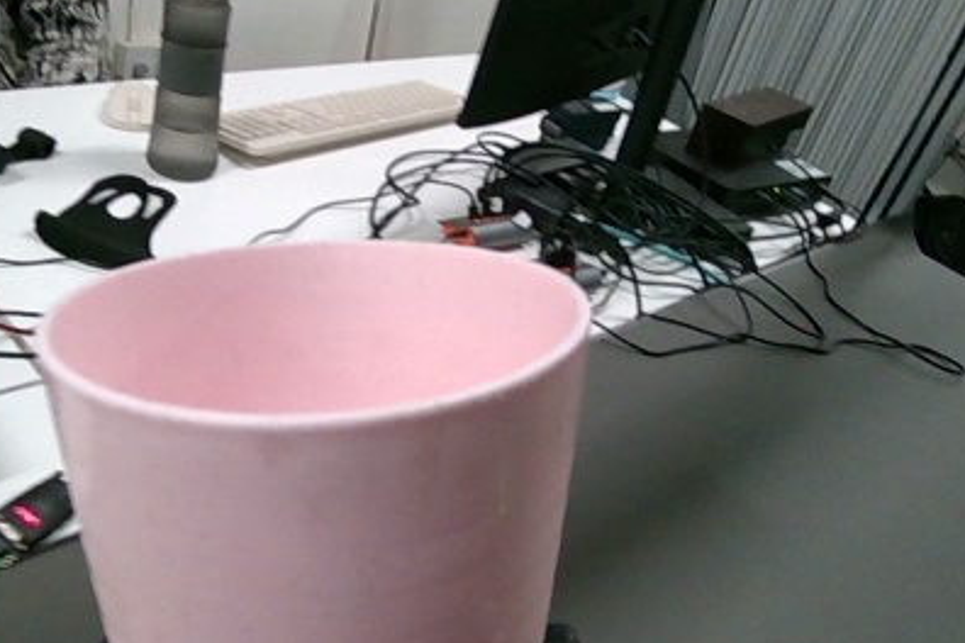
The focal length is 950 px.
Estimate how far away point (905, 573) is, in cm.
75.7
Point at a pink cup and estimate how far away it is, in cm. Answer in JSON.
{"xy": [315, 434], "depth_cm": 9.0}
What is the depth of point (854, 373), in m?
1.00
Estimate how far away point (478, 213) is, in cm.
108.9
